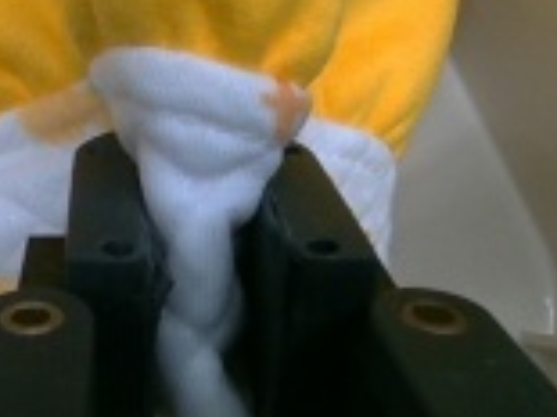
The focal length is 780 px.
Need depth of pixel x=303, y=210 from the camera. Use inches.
3.4 inches

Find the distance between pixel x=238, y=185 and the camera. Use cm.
8.8 centimeters

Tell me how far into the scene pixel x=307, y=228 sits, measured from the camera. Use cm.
8.2 centimeters

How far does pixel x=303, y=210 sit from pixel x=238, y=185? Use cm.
0.8 centimeters

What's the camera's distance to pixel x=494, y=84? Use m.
0.174 meters

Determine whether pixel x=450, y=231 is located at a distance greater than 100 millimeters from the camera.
yep

